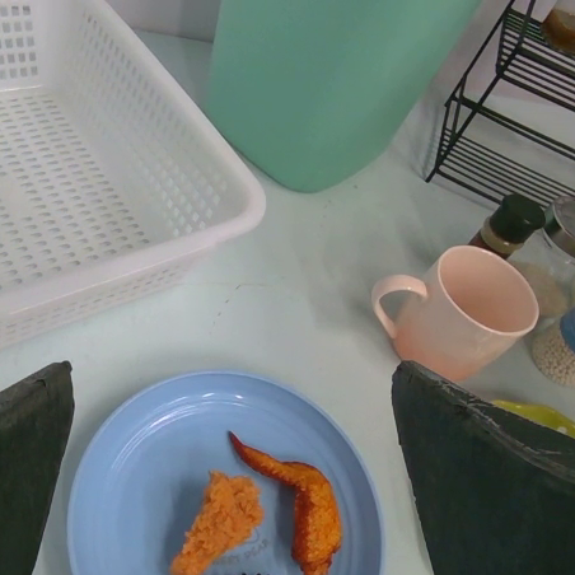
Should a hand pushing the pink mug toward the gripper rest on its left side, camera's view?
No
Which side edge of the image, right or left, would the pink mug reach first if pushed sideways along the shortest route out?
Right
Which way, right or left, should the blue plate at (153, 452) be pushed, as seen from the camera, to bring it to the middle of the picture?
Right
